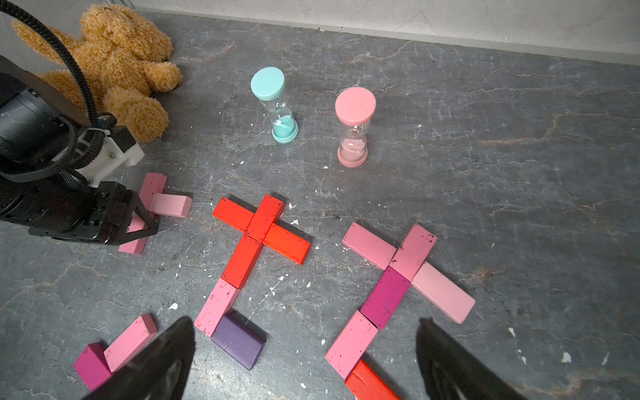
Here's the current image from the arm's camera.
the light pink block seen at (x=432, y=284) side relative to gripper (left/right) = right
end effector tip to the purple block seen at (x=381, y=304) distance = 18.8 cm
the light pink block seen at (x=432, y=284) approach depth from the jaw tips = 12.4 cm
